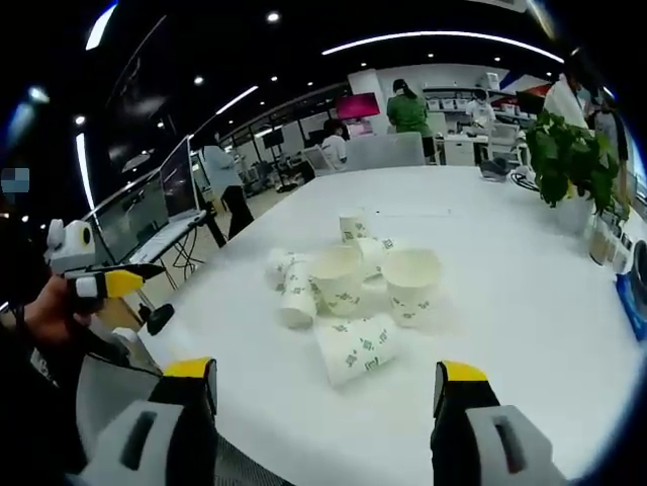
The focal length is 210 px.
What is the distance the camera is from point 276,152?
4747 millimetres

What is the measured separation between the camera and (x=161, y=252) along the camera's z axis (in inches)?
17.88

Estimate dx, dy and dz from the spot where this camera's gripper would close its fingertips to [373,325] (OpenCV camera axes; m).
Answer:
(0.041, 0.015, 0.084)

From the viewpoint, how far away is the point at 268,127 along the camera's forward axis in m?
4.71

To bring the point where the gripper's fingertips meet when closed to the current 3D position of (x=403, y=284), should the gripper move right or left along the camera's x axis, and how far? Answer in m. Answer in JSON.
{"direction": "right", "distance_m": 0.076}

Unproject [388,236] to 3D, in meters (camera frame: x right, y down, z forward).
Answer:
(0.147, -0.050, 0.464)

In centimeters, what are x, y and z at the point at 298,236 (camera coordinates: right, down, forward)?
(-7.0, -6.1, 58.9)

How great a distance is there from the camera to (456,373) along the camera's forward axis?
73mm

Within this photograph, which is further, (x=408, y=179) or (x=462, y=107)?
(x=462, y=107)

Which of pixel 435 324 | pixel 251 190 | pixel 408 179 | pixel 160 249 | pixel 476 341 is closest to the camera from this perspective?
pixel 476 341

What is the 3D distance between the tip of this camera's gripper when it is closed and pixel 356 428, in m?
0.13

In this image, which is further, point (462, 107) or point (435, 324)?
point (462, 107)

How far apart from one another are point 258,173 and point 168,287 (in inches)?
153.81

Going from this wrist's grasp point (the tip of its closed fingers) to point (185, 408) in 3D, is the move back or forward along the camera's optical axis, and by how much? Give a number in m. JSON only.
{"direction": "back", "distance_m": 0.075}

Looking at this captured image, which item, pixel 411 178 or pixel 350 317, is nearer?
pixel 350 317

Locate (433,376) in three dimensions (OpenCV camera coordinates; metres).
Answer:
(0.124, 0.133, 0.191)

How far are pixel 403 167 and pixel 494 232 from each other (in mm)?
761

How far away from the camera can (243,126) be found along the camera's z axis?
4.68 meters

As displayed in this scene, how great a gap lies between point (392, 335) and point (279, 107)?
5.79 meters

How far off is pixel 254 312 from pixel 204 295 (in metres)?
0.20

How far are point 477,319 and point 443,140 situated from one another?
8.476 ft

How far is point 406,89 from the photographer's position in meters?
1.50

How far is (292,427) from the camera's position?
7.14 inches

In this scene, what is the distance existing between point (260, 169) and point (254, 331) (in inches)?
218.38

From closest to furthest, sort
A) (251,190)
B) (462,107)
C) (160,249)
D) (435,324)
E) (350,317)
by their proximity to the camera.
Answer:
(435,324) → (350,317) → (160,249) → (462,107) → (251,190)

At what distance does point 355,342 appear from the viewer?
7.80 inches

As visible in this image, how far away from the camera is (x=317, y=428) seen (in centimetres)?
17.6
